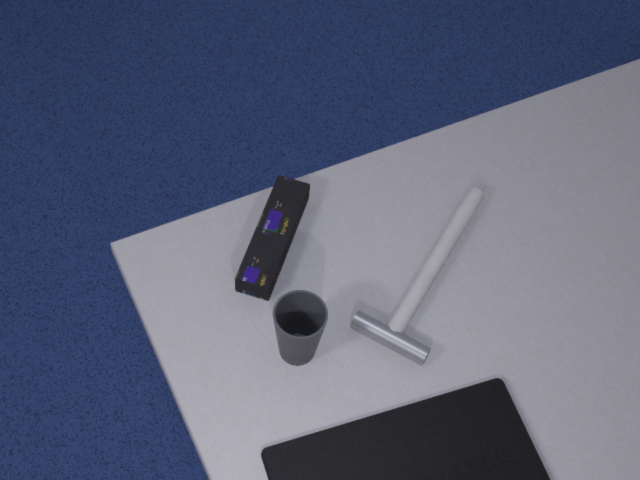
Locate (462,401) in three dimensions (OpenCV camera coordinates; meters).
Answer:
(0.186, 0.211, 1.223)

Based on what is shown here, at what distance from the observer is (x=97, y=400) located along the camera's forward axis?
2.173 metres

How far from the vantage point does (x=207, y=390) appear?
1.223 meters

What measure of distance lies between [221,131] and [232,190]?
0.207 m

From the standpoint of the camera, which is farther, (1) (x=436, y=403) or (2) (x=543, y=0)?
(2) (x=543, y=0)

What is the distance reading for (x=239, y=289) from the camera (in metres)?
1.297

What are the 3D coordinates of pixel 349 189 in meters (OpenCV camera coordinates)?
(0.044, -0.076, 1.414)

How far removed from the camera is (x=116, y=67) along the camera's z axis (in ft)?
8.980

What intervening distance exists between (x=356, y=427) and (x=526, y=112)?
62.3 cm

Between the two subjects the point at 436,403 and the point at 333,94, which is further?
the point at 333,94

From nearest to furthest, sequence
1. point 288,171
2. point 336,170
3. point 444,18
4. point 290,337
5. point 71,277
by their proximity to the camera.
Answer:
point 290,337 → point 336,170 → point 71,277 → point 288,171 → point 444,18

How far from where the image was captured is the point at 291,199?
1350 mm

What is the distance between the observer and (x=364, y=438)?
1.187 metres

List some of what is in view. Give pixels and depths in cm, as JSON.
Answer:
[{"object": "box", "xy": [272, 238], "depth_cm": 131.2}, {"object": "cup", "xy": [300, 322], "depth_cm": 125.0}]

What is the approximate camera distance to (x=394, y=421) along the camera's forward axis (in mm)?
1202

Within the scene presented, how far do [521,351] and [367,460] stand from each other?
0.272 metres

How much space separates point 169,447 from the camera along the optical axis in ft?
6.963

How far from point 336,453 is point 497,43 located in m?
1.993
